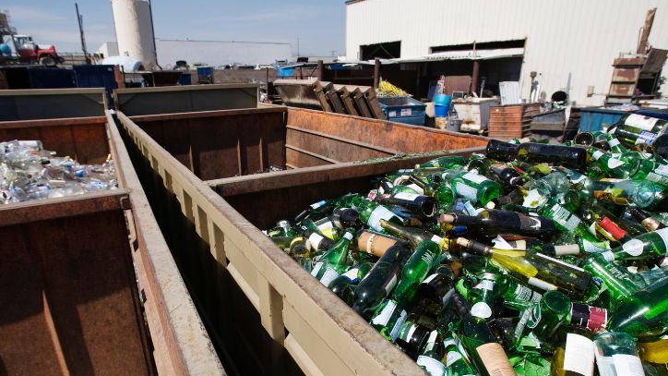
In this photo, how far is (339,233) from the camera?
8.97 ft

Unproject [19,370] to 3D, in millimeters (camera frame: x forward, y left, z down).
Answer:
(2184, 2001, 1161)

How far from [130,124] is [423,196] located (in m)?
4.49

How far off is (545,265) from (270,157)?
19.7 ft

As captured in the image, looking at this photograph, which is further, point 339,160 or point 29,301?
point 339,160

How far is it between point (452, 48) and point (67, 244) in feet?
75.4

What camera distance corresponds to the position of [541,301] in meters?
1.73

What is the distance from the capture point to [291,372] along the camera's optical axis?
176 centimetres

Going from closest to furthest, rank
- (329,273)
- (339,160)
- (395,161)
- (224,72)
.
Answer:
(329,273), (395,161), (339,160), (224,72)

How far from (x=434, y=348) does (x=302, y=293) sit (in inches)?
31.7

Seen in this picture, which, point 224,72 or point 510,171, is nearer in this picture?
point 510,171

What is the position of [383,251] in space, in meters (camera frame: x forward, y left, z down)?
(2.21, -0.29, 0.39)

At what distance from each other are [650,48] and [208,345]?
53.3 feet

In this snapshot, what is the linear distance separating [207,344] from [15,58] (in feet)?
129

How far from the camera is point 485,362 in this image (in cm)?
145

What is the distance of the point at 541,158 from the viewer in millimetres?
3411

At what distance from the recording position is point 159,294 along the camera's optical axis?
1.52 m

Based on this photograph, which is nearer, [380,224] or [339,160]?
[380,224]

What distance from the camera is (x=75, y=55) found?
140ft

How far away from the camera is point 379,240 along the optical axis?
2264 millimetres

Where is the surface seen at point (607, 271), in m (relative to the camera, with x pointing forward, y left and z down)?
(1.97, -1.44, 0.44)

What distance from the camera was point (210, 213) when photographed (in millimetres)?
2223

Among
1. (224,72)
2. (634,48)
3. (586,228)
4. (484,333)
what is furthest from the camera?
(224,72)
